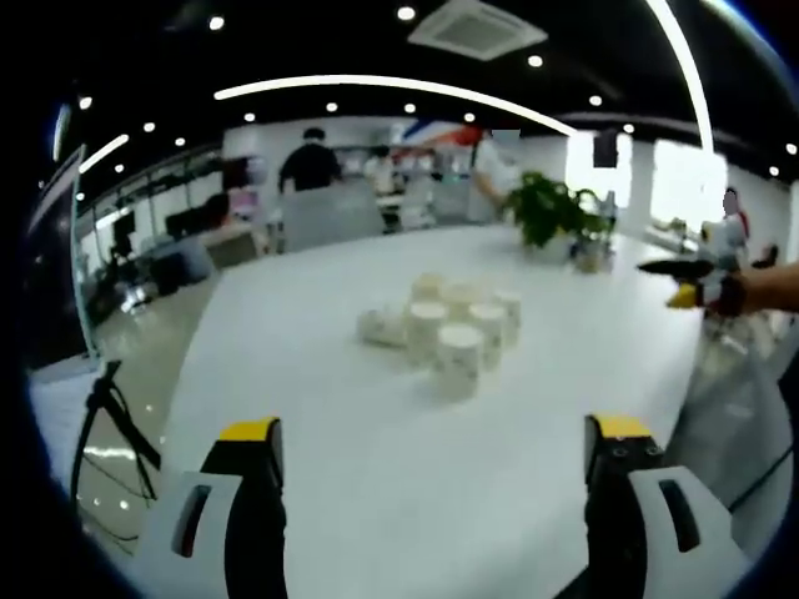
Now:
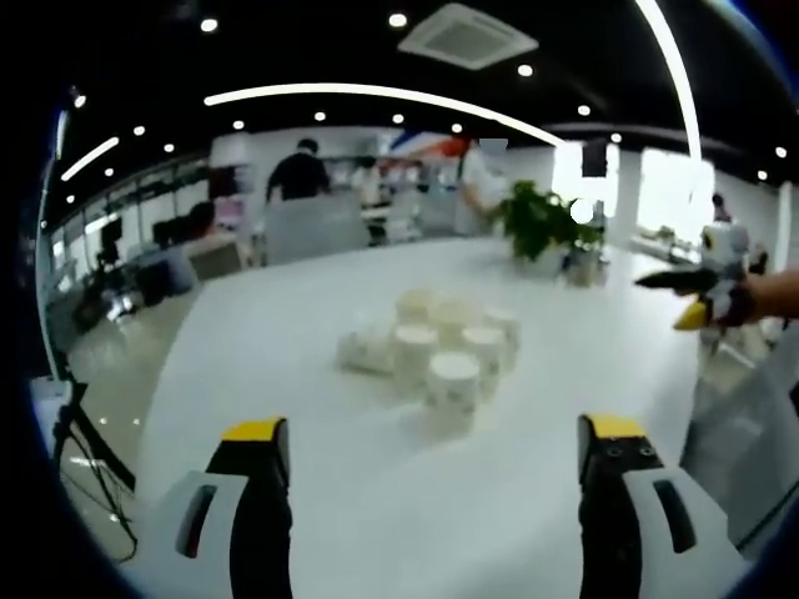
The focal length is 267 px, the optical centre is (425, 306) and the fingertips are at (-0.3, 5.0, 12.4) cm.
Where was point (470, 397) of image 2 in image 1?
[473, 363]
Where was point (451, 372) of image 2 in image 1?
[456, 341]
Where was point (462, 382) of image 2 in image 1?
[466, 350]
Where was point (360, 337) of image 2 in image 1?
[378, 315]
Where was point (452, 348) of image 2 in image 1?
[459, 322]
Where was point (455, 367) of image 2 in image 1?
[460, 337]
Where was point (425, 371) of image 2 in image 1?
[434, 342]
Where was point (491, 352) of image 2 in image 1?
[495, 327]
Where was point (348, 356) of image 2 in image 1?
[367, 331]
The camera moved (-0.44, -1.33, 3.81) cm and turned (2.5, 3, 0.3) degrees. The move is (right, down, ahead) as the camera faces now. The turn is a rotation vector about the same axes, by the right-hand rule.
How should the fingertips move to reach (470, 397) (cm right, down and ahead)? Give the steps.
In image 1: (473, 363)
Lens distortion: too large to triangulate
Estimated depth ≈ 25.5 cm
Right of the camera ≈ 4.4 cm
Down from the camera ≈ 9.1 cm
Offset = (right, down, depth) − fingertips = (4.4, 9.1, 25.5) − (-0.3, 5.0, 12.4) = (4.7, 4.1, 13.1) cm
If I closed now, would that point be between the fingertips? no
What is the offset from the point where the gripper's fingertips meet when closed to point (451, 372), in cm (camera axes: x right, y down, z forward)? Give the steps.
In image 1: (456, 341)
Lens distortion: too large to triangulate
Estimated depth ≈ 25.3 cm
Right of the camera ≈ 2.5 cm
Down from the camera ≈ 6.4 cm
Offset = (right, down, depth) − fingertips = (2.5, 6.4, 25.3) − (-0.3, 5.0, 12.4) = (2.8, 1.4, 12.9) cm
If I closed now, would that point be between the fingertips? no
